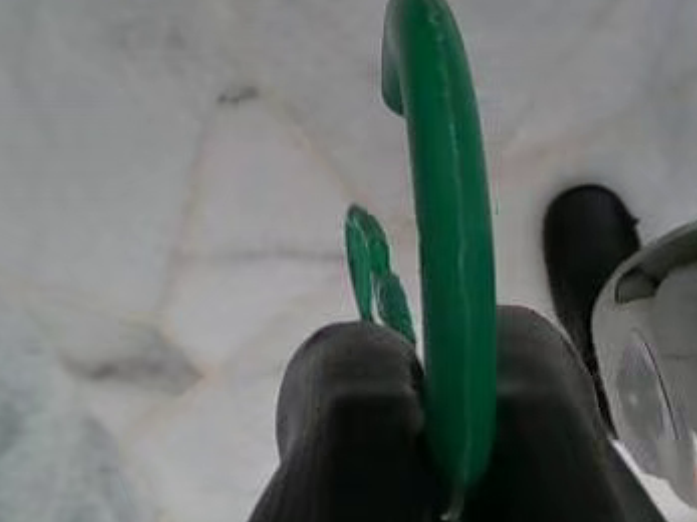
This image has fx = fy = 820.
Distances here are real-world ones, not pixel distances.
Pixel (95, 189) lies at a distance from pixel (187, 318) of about 128 mm.
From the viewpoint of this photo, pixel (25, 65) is 666 mm away.
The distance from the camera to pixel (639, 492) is 63 mm.
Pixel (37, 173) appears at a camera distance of 679 mm.
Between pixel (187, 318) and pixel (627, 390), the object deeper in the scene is pixel (187, 318).
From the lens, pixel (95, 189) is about 674 mm away.
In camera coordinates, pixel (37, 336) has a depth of 703 mm.
